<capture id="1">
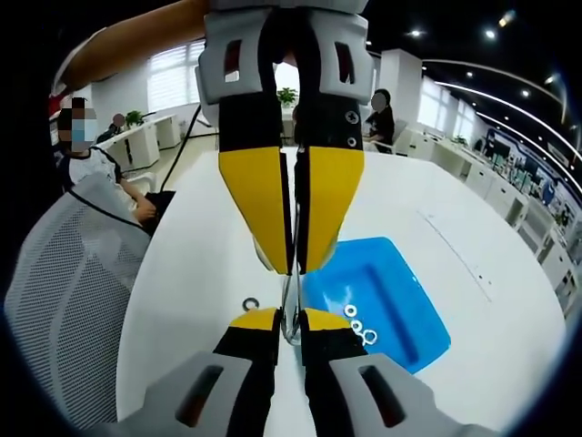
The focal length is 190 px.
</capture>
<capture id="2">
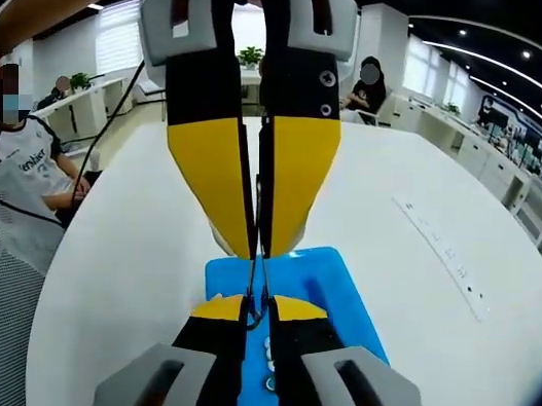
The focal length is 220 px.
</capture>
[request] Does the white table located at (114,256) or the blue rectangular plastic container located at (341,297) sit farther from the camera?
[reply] white table
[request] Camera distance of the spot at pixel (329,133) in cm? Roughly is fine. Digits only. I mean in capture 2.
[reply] 6
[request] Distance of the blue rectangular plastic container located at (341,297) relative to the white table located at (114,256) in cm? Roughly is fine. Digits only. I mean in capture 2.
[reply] 26
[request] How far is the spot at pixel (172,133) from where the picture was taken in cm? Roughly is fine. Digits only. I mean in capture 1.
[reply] 312
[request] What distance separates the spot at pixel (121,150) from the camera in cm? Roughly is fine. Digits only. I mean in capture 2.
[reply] 44
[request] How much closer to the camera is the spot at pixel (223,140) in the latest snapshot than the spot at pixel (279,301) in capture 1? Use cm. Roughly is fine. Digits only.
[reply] 15
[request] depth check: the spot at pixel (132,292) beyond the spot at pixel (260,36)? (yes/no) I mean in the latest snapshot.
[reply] no
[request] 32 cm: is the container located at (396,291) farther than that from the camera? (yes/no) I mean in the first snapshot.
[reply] no
